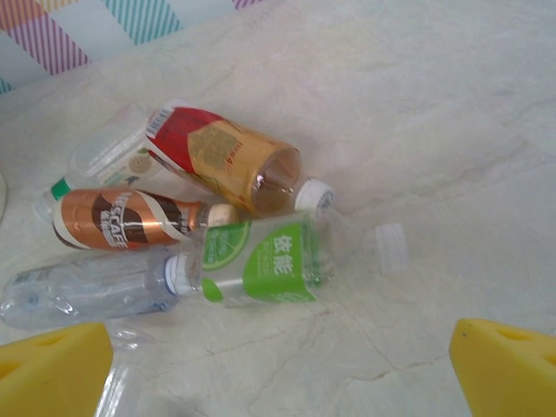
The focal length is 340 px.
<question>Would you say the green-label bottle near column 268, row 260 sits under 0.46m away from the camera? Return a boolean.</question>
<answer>true</answer>
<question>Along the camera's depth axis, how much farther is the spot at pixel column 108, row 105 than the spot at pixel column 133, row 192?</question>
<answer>0.17m</answer>
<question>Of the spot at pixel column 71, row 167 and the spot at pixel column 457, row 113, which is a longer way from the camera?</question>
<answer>the spot at pixel column 71, row 167</answer>
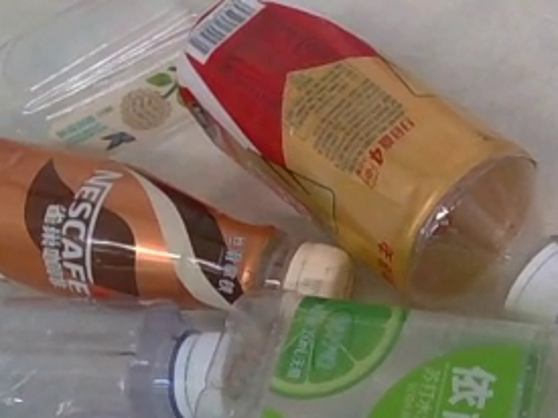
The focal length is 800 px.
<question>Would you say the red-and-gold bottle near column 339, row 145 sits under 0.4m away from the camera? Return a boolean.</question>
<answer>true</answer>
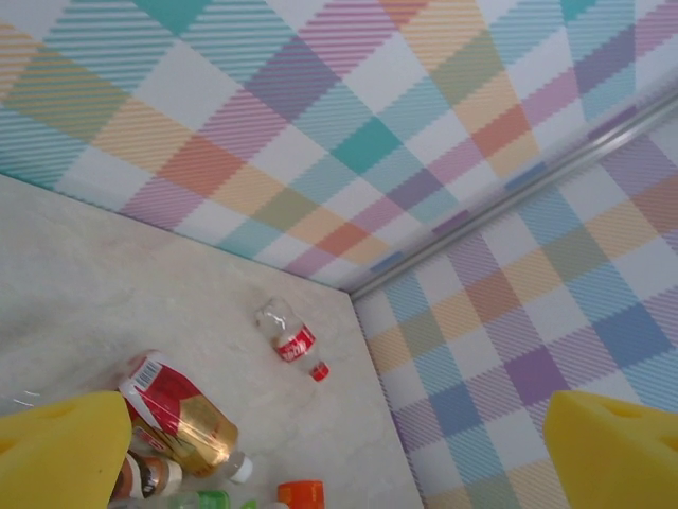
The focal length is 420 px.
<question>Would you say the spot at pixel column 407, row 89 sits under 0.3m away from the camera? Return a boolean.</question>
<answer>false</answer>
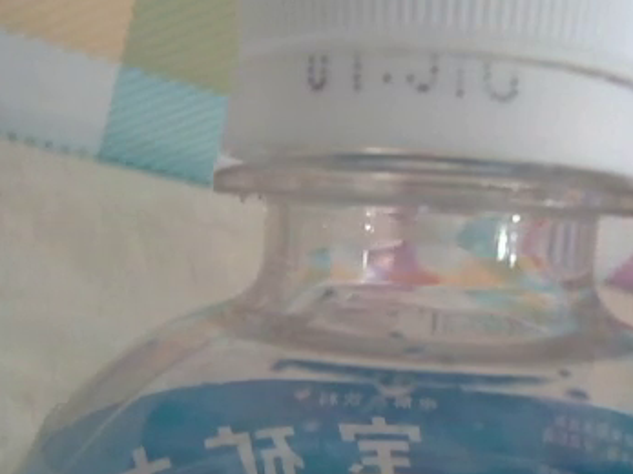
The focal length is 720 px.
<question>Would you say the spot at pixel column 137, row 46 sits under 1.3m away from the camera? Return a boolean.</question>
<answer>true</answer>
